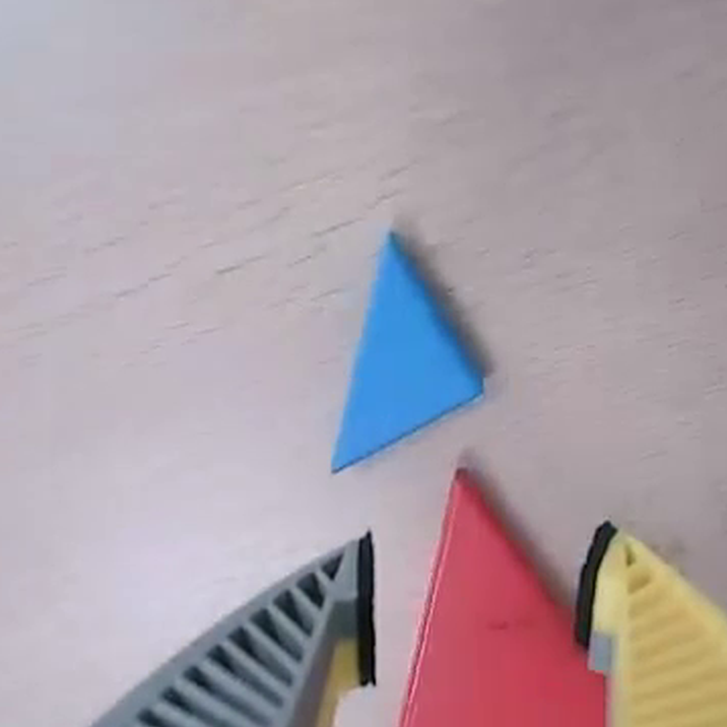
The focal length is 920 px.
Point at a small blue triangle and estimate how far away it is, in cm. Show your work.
Pixel: (399, 362)
Endpoints: (357, 349), (484, 377)
Apparent size = sqrt((484 - 357)**2 + (377 - 349)**2) = 130 px
Actual size ~ 2.5 cm
Distance = focal length * actual size / apparent size = 920 * 2.5 / 130 = 17.7 cm
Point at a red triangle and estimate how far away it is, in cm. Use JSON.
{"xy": [502, 644], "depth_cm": 19.3}
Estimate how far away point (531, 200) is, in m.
0.164
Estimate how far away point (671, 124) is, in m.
0.159
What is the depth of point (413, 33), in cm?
15.5
